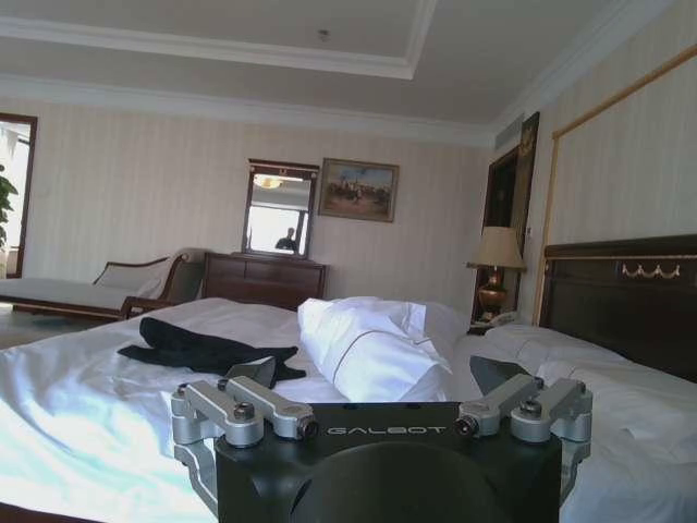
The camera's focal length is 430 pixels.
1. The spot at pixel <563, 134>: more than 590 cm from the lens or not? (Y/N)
N.
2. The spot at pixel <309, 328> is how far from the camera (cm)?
About 115.6 cm.
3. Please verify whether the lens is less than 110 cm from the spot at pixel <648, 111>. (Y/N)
N.
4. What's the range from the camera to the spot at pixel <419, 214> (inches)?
About 178.2 in.
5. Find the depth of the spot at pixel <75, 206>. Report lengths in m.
About 4.569 m.
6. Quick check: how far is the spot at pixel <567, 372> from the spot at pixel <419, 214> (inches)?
About 124.7 in.
